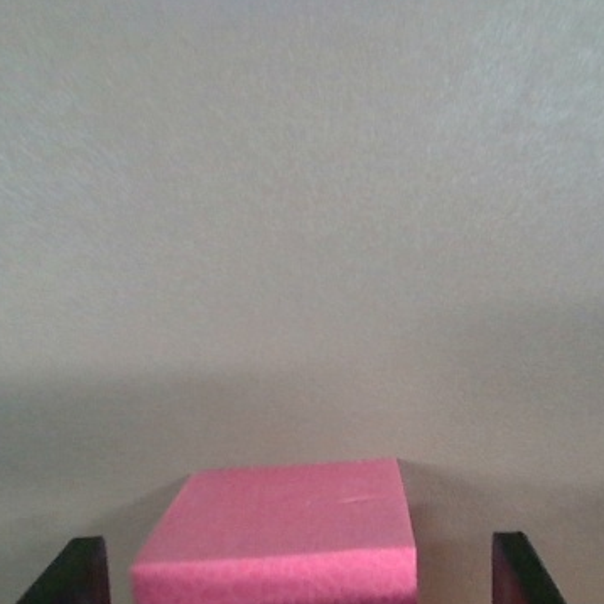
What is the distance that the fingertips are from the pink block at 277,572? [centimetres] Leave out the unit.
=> 2.9
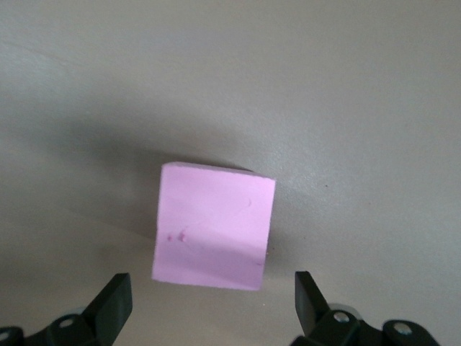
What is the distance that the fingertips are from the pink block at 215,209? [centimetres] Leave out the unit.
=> 4.4
